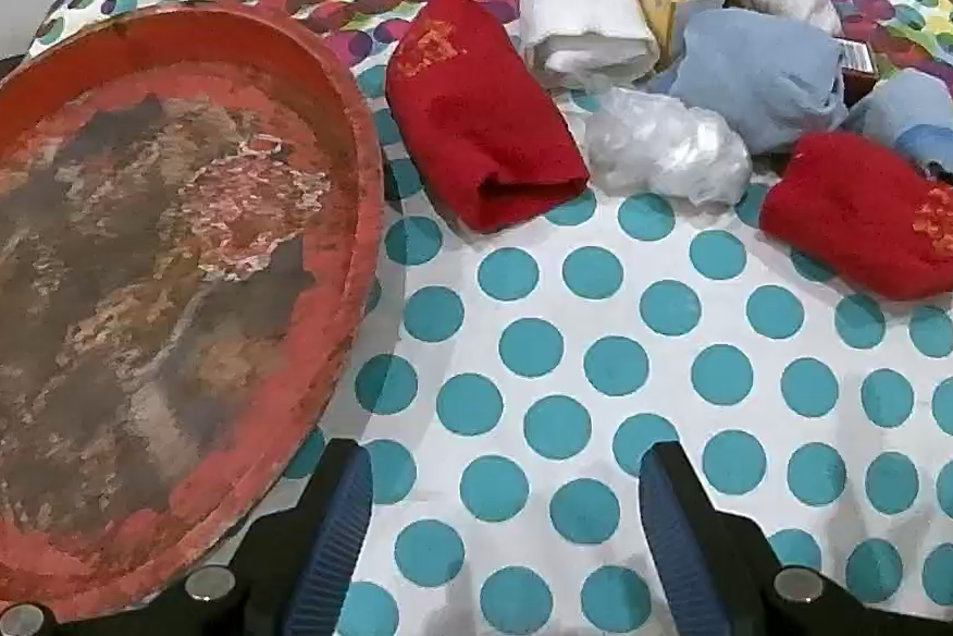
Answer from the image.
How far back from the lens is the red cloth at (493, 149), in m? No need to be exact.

That's 0.26 m.

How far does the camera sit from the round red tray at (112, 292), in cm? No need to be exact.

27 cm, roughly.

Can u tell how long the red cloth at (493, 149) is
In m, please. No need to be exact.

0.10 m end to end.

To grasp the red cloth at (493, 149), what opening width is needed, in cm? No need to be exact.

Around 6 cm across.

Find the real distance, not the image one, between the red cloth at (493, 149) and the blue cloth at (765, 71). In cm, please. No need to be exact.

The distance is about 12 cm.

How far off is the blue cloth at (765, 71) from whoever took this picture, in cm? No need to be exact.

It's 25 cm away.

